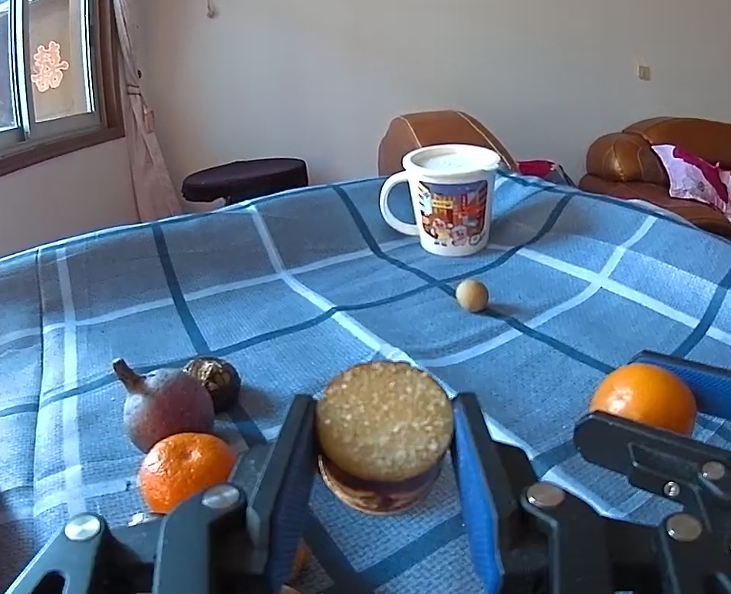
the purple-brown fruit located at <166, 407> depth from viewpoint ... 21 centimetres
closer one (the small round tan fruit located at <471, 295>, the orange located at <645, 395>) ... the orange
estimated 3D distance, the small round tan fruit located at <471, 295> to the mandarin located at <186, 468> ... 25 centimetres
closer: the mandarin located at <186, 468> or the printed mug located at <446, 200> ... the mandarin
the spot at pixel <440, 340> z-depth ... 32 centimetres
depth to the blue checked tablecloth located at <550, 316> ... 35 centimetres
